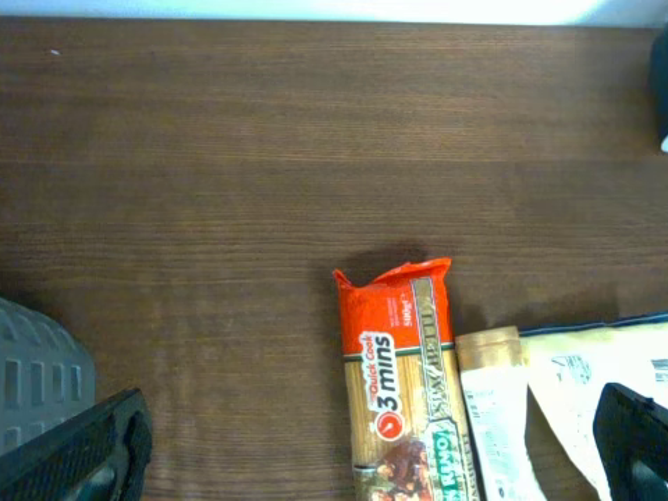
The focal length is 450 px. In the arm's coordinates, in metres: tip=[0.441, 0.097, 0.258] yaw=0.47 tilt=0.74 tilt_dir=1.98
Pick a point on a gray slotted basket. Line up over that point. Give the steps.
Gray slotted basket: pixel (10, 366)
Going straight down, the gripper lands at: (354, 389)
Offset right in the image: about -0.182 m
Offset up in the image: about 0.011 m
Image right, in the arm's axes = (cos(yaw), sin(yaw)) = (cos(0.47), sin(0.47)) = (0.892, 0.453)
Image up, in the arm's axes = (-sin(yaw), cos(yaw)) = (-0.453, 0.892)
Move = offset right * image right + offset up * image up = -0.182 * (0.892, 0.453) + 0.011 * (-0.453, 0.892) = (-0.167, -0.073) m
Target = tip + move = (0.441, 0.097) + (-0.167, -0.073) = (0.274, 0.024) m
Distance to move = sqrt((-0.167)^2 + (-0.073)^2) = 0.182 m
Lined up to begin with (within 0.02 m)? 0.182 >= 0.02, so no
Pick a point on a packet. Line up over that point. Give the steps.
Packet: pixel (412, 457)
Going straight down, the gripper lands at: (354, 389)
Offset right in the image: about 0.041 m
Offset up in the image: about -0.045 m
Image right, in the arm's axes = (cos(yaw), sin(yaw)) = (cos(0.47), sin(0.47)) = (0.892, 0.453)
Image up, in the arm's axes = (-sin(yaw), cos(yaw)) = (-0.453, 0.892)
Move = offset right * image right + offset up * image up = 0.041 * (0.892, 0.453) + (-0.045) * (-0.453, 0.892) = (0.057, -0.022) m
Target = tip + move = (0.441, 0.097) + (0.057, -0.022) = (0.498, 0.075) m
Distance to move = sqrt(0.057^2 + (-0.022)^2) = 0.061 m
Lined up to begin with (within 0.02 m)? 0.061 >= 0.02, so no
